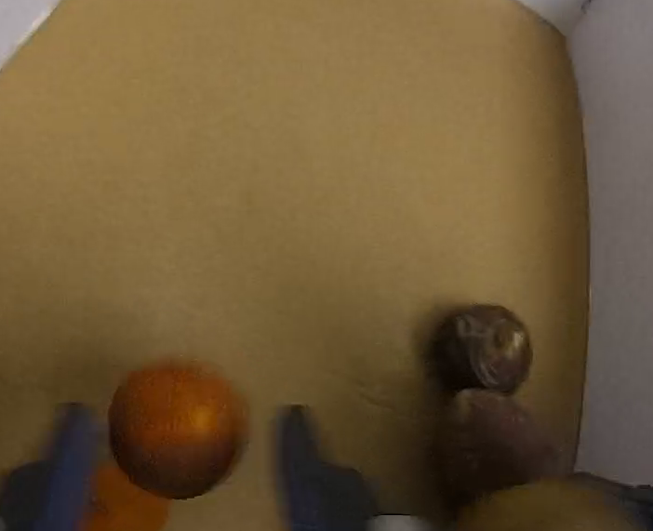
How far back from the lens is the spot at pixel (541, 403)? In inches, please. ~9.4 inches
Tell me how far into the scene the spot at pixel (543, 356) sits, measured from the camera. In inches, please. ~9.8 inches
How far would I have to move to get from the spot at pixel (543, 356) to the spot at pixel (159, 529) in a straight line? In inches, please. ~7.1 inches
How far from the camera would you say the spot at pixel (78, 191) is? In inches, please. ~7.4 inches
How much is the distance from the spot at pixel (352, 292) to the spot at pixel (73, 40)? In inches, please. ~6.1 inches
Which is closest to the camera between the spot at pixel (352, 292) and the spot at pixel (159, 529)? The spot at pixel (159, 529)
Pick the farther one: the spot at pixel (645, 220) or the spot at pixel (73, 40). The spot at pixel (645, 220)
